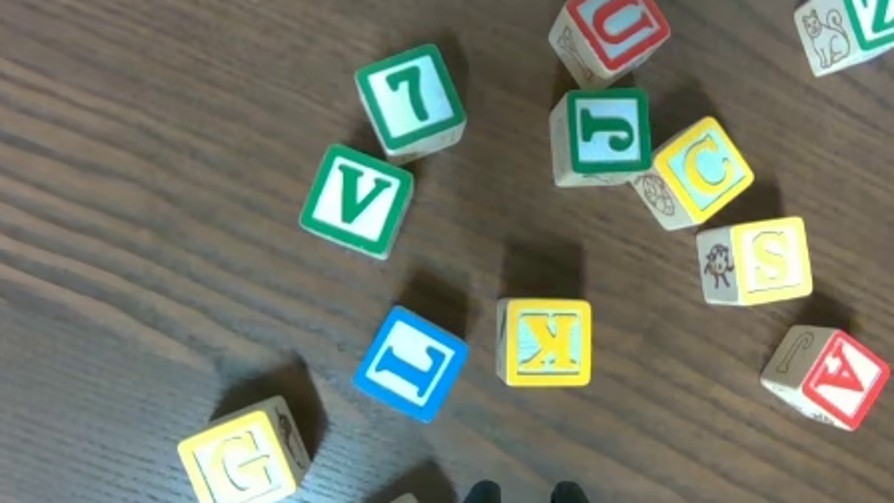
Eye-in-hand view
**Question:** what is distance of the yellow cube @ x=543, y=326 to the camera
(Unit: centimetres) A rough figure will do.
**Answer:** 23cm.

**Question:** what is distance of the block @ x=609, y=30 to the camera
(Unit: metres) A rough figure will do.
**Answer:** 0.23m.

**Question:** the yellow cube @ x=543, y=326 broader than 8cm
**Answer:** Nope.

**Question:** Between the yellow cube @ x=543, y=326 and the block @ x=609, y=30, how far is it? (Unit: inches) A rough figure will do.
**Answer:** 4in.

